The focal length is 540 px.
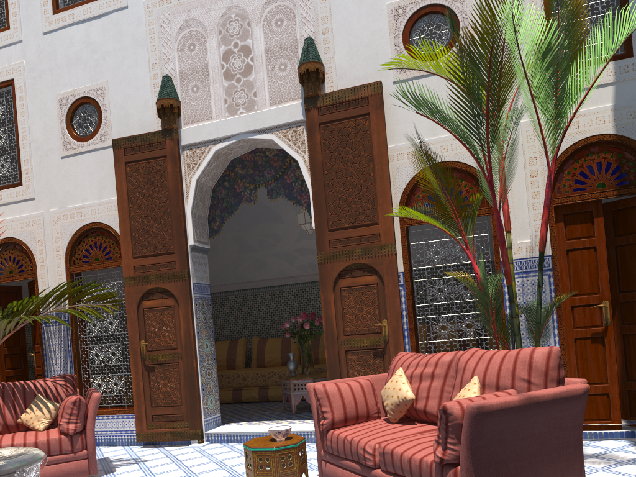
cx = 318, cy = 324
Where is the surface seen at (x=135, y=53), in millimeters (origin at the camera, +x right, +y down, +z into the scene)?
(-1504, -2233, 4488)

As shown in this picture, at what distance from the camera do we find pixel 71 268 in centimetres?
474

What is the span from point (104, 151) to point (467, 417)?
13.1 feet

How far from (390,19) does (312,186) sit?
126 centimetres

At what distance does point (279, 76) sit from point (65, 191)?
7.03 ft

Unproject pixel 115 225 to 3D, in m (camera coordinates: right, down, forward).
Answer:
(-1.71, -0.84, 4.58)

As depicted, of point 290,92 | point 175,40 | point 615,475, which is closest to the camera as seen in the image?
point 615,475

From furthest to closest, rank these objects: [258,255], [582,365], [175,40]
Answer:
[258,255] → [175,40] → [582,365]

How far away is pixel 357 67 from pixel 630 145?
1884 mm

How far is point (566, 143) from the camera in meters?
3.47

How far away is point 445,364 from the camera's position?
2701 millimetres

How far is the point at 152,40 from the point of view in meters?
4.43

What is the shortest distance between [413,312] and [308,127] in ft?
5.08

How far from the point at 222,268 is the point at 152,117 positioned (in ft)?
8.54

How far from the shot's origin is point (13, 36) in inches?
192

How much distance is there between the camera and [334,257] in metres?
3.91

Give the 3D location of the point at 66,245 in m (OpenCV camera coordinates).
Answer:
(-2.19, -0.69, 4.74)

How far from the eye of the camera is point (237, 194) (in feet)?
14.9

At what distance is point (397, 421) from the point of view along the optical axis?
2.82 metres

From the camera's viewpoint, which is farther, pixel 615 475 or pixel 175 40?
pixel 175 40

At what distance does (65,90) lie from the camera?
4.72 m

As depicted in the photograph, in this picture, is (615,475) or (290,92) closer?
(615,475)
